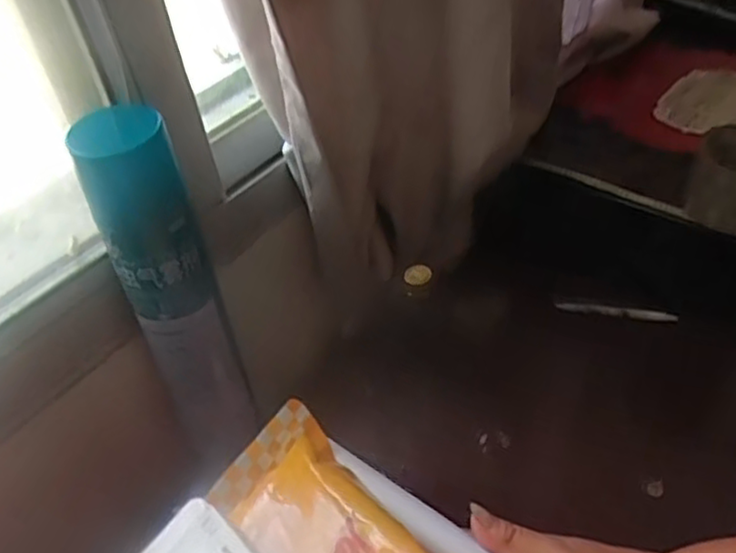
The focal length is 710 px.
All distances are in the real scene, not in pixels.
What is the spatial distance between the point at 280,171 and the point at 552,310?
12.47 inches

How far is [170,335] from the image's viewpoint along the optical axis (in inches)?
20.41

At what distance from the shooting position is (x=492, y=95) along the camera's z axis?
1.990ft

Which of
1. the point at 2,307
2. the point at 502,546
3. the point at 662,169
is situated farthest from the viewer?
the point at 662,169

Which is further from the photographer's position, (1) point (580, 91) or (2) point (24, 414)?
(1) point (580, 91)

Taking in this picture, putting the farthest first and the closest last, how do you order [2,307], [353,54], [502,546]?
[353,54]
[2,307]
[502,546]

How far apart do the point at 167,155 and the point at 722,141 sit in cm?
51.4

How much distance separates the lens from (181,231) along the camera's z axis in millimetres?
473

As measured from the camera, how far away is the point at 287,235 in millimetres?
697

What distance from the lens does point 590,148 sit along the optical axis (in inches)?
28.90

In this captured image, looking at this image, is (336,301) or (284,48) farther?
(336,301)

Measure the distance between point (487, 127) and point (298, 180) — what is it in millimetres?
179

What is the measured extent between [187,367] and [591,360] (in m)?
0.420

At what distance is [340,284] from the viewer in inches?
28.04

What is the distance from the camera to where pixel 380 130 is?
599 mm

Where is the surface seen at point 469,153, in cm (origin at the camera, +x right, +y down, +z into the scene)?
(9.5, -11.6, 66.3)

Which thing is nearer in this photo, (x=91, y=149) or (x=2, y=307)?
(x=91, y=149)

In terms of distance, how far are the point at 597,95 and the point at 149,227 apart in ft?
2.112

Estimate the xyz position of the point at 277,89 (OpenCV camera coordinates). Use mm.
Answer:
(-72, -149, 562)

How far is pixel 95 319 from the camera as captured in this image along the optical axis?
1.748 feet

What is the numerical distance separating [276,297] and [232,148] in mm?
173

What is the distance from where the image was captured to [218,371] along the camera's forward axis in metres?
0.563

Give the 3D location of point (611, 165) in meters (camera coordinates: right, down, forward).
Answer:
(0.250, -0.113, 0.724)
